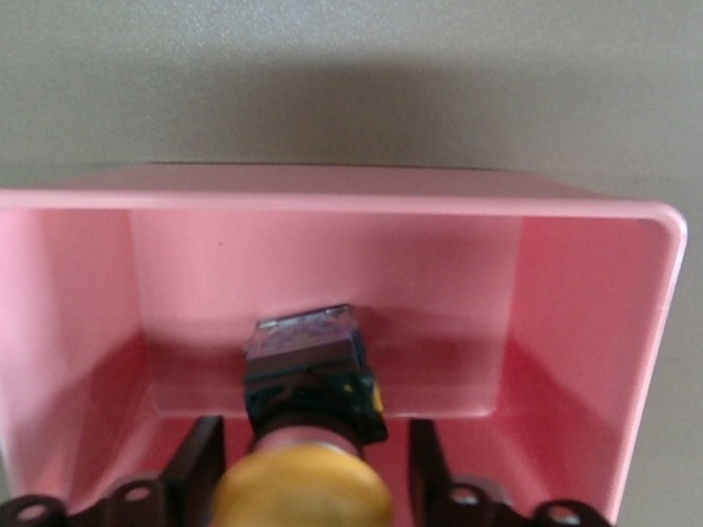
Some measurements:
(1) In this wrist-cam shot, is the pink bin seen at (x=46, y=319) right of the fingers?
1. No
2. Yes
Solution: 1
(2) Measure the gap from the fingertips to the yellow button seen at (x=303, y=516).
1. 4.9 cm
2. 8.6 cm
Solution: 1
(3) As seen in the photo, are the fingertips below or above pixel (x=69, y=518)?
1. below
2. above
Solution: 2
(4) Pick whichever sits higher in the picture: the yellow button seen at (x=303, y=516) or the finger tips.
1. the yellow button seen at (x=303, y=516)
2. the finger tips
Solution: 2
